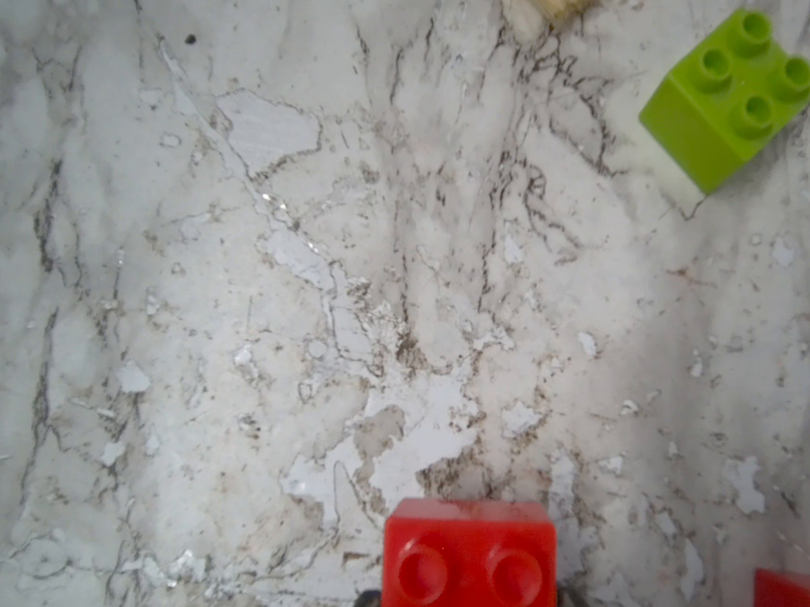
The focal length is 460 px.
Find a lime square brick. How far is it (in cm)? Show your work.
Location: (734, 91)
Edges: (689, 53), (769, 141)
Size in the image = √((769 - 689)² + (141 - 53)²) = 119 px
Real size ≈ 3.1 cm
Distance from the camera = focal length × real size / size in the image = 460 × 3.1 / 119 = 12.0 cm
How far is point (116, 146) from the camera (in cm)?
13.2
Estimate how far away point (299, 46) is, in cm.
13.9
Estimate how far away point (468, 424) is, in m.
0.129
